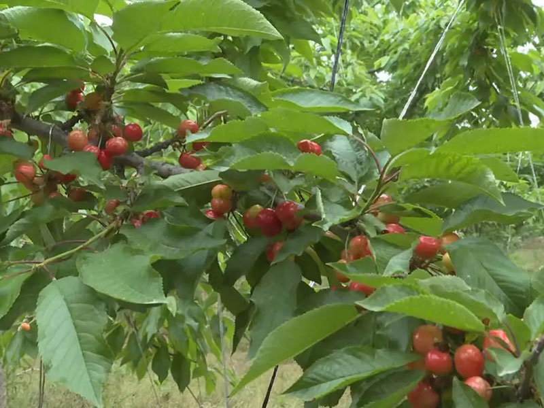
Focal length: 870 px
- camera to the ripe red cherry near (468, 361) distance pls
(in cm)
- 54.4 cm
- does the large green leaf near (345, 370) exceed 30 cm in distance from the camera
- Yep
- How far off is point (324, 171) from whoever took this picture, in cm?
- 65.5 cm
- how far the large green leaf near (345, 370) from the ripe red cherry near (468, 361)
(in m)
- 0.077 m
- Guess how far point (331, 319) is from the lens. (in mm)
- 577 mm
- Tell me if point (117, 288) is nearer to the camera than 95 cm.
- Yep
